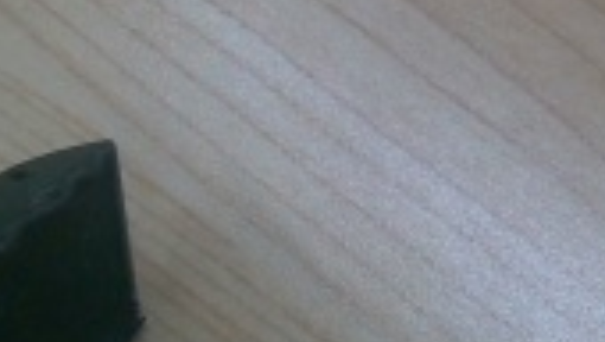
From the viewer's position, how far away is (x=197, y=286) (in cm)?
10.4

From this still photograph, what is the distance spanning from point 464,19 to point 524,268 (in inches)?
1.52

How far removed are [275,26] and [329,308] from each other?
4.3cm

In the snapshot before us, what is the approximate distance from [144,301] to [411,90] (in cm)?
4.5

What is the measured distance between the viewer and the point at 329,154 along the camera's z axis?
10.8 centimetres

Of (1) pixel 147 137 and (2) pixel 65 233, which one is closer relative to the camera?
(2) pixel 65 233

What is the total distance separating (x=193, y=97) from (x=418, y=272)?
0.041 metres

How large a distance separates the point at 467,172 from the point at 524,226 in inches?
0.42

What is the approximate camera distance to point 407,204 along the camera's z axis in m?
0.103

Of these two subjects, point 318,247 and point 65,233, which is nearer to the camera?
point 65,233

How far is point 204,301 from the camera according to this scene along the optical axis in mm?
103

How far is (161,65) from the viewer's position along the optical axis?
0.117 m

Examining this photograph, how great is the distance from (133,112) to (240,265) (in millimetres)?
28

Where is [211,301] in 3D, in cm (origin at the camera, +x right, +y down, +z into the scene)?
(-1.1, 1.6, 10.3)

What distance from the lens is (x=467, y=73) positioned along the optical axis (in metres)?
0.109

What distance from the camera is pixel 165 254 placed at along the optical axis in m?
0.106

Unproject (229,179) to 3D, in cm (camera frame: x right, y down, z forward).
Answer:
(-0.9, 0.1, 10.9)

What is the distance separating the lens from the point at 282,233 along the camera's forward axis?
0.104 metres

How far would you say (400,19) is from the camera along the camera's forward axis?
0.375 ft

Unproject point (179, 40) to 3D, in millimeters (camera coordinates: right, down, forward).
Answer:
(-18, -19, 119)

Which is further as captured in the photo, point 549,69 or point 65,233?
point 549,69
